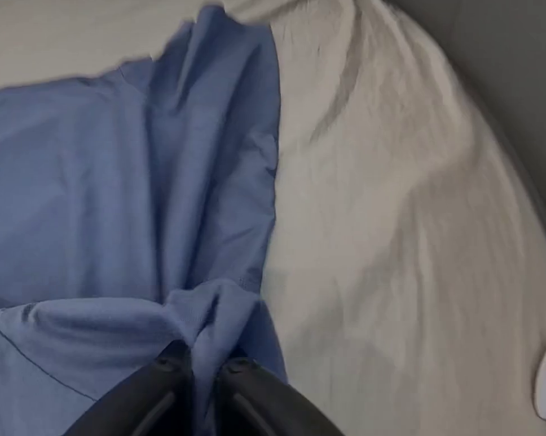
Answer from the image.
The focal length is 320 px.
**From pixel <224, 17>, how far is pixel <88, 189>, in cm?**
27.7cm.

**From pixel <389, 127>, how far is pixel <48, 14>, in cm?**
57.3cm.

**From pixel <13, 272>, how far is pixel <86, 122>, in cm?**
14.4cm.

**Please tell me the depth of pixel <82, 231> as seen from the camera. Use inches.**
7.2in.

